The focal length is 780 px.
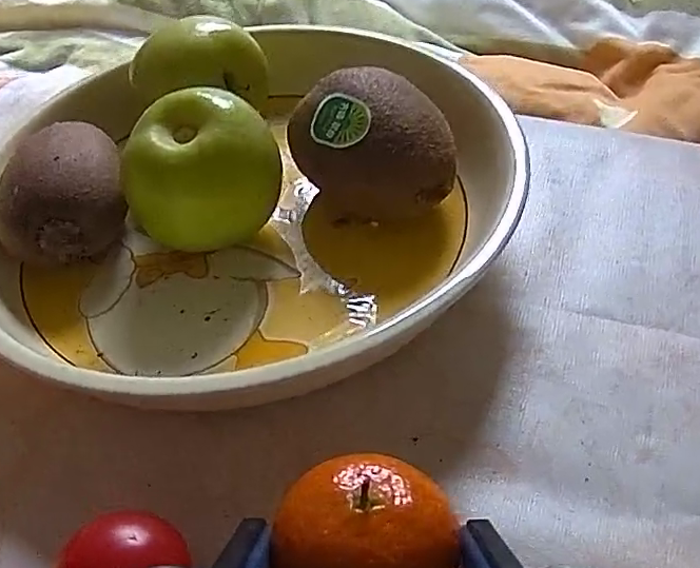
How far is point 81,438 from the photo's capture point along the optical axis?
22.4 centimetres

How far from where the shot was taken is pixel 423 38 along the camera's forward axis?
0.75m

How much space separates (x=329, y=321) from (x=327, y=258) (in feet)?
0.10

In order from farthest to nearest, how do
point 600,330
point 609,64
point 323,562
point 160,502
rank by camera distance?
point 609,64, point 600,330, point 160,502, point 323,562

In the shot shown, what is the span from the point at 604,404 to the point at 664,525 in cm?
4.2

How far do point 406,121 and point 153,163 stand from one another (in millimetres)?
82

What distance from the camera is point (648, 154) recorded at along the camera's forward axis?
30.5cm

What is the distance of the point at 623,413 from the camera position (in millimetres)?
215

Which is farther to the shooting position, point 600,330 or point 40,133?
point 40,133

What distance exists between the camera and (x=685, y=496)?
194 mm

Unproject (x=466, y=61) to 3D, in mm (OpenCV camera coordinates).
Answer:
(103, -199, 678)

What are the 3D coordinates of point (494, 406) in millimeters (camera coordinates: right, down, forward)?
(42, 35, 221)

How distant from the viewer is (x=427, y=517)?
0.13m

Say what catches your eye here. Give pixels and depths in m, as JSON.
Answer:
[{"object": "small mandarin", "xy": [366, 545], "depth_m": 0.123}, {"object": "bowl", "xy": [498, 211], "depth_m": 0.234}]

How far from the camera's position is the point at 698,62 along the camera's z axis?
2.180 feet

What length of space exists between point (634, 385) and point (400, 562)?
127 mm

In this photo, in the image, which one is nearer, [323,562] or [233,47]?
[323,562]

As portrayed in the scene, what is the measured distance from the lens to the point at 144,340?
24.3 cm
